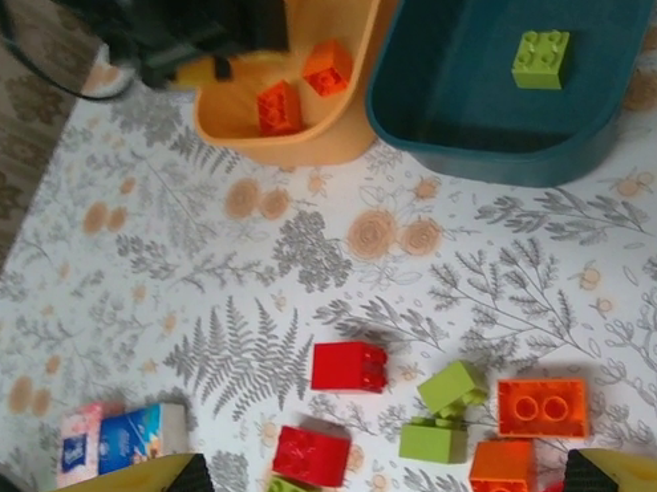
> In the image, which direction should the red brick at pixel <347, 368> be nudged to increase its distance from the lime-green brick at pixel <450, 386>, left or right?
Left
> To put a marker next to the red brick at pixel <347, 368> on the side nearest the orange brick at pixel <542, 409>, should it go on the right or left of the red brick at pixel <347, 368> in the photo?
Right
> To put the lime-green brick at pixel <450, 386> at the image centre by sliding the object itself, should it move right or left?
Left
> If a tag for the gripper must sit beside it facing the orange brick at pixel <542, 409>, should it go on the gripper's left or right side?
Right
